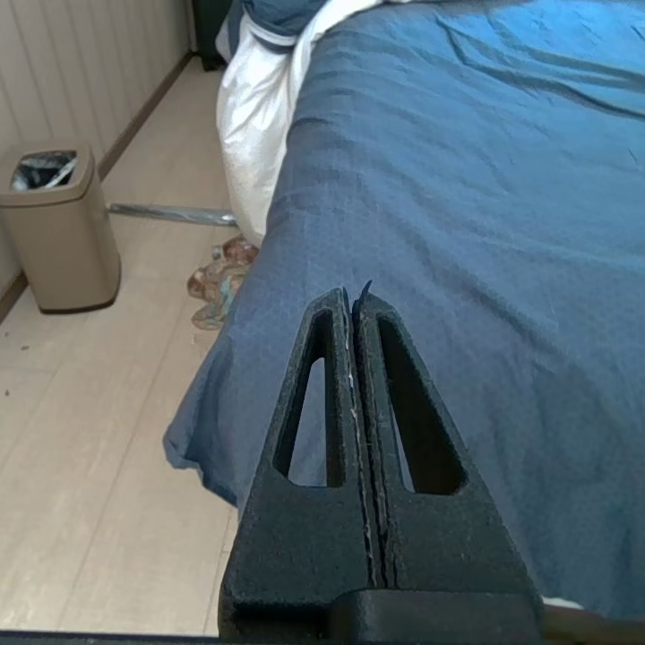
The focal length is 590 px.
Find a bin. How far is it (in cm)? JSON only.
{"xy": [58, 229], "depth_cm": 118.0}
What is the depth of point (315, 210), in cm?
50.3
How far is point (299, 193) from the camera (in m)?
0.544
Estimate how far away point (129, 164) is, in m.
1.772
